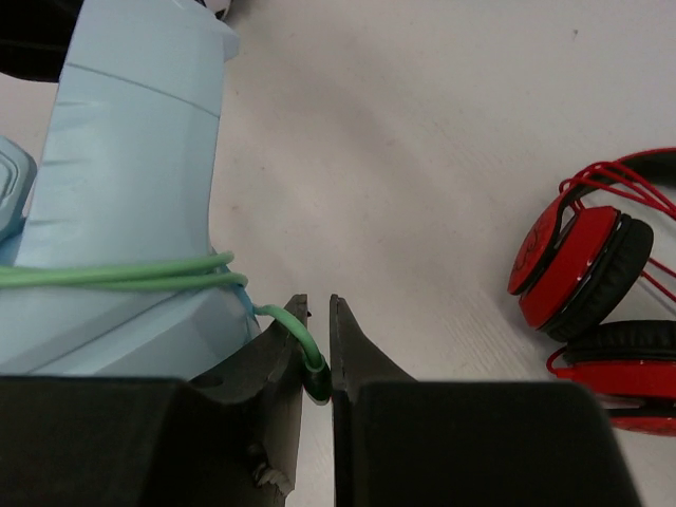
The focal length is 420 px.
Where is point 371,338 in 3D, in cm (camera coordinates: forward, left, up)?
(32.0, -2.5, -6.1)

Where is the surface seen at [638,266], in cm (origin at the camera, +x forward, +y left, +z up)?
(21.2, -15.6, -0.4)

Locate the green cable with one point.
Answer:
(127, 275)

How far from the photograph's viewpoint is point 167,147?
104mm

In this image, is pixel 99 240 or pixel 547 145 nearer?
pixel 99 240

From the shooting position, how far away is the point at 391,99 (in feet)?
1.218

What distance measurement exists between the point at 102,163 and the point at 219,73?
0.041 m

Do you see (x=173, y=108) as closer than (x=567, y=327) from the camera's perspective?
Yes

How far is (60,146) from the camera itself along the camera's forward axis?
95 mm

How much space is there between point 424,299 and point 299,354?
0.713ft

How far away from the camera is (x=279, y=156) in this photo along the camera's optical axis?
0.384m

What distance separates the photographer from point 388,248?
335mm

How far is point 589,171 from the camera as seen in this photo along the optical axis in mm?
267

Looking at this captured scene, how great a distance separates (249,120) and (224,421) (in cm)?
39.5

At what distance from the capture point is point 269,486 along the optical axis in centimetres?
7.5

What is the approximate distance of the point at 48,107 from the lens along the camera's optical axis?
47.9cm

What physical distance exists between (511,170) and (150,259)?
301mm

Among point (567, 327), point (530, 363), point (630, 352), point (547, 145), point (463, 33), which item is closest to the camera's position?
point (630, 352)
